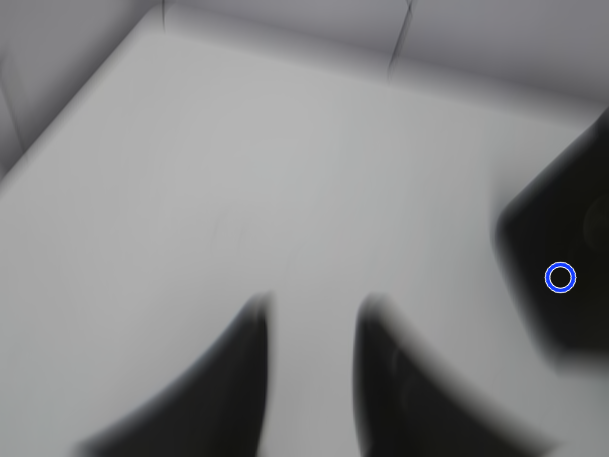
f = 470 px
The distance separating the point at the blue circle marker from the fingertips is 31.5 cm.
